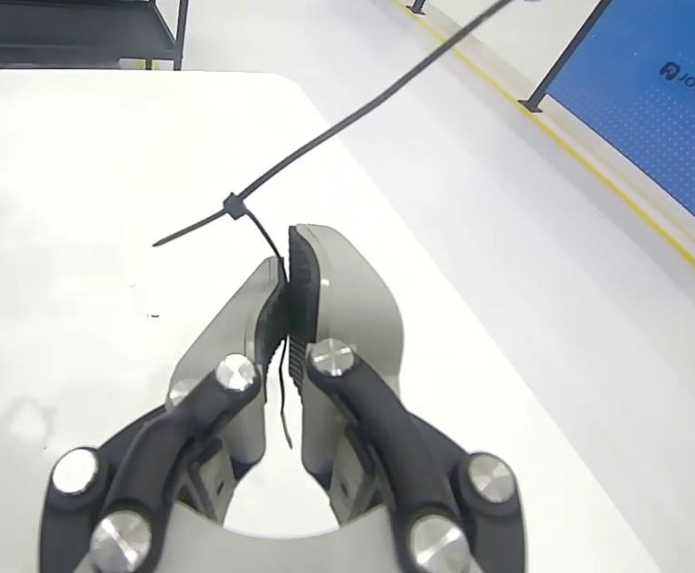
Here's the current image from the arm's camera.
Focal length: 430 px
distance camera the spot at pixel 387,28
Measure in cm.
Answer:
Depth: 325.9 centimetres.
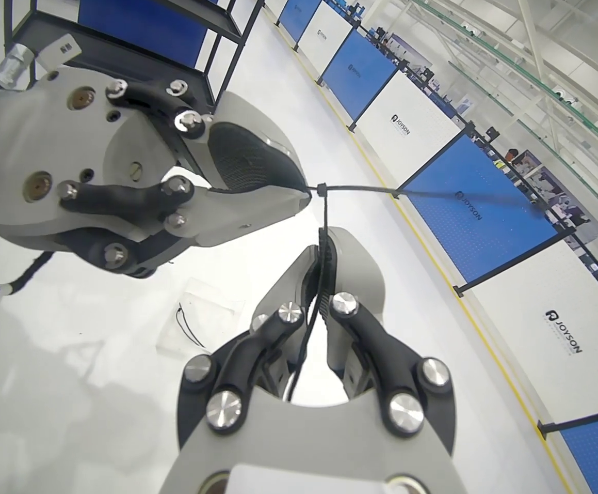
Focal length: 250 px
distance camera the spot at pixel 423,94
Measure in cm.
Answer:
Depth: 297.7 centimetres.
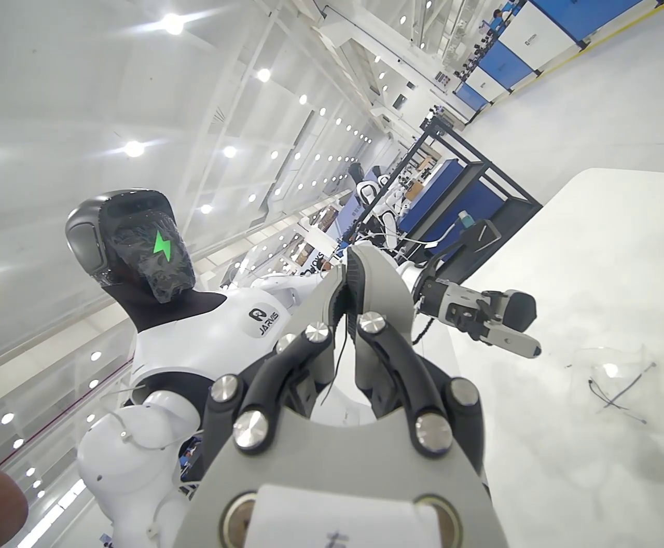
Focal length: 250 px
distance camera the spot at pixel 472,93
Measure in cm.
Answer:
Depth: 530.7 centimetres.
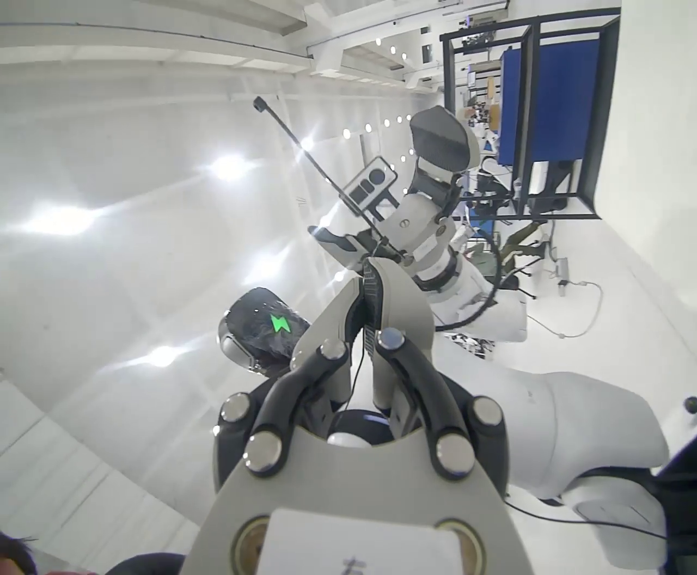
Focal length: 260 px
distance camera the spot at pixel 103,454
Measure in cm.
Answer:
Depth: 361.6 centimetres.
